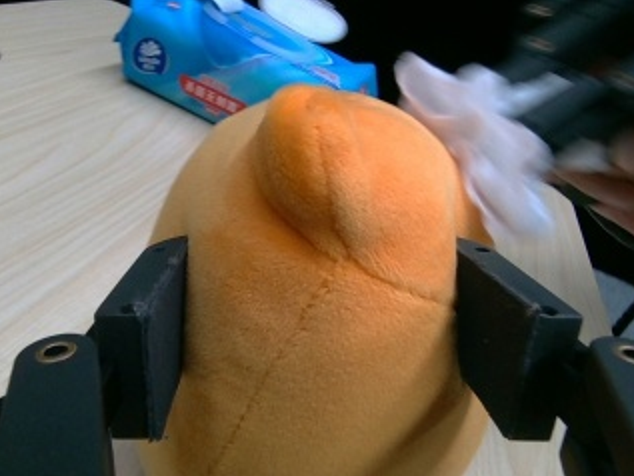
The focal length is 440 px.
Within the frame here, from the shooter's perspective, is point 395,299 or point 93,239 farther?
point 93,239

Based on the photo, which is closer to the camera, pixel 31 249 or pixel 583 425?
pixel 583 425

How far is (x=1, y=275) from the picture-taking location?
18.2 centimetres

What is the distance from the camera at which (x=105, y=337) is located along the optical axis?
64 millimetres

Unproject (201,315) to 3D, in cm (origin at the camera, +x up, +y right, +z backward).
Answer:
(-1.5, -2.2, -8.1)

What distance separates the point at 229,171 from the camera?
8.4cm

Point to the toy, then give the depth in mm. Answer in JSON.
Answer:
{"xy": [323, 329], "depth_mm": 74}

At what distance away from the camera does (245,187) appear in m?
0.082

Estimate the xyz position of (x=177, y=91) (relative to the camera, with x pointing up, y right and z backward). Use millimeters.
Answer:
(119, -113, -341)

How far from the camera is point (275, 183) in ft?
0.252

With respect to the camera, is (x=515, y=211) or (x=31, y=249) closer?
(x=515, y=211)

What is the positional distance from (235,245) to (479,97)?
0.091 m

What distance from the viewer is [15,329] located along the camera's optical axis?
167mm

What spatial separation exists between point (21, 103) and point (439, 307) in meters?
0.328

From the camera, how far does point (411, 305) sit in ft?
0.258

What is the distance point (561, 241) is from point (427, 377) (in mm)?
357

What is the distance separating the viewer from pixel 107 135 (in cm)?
29.2
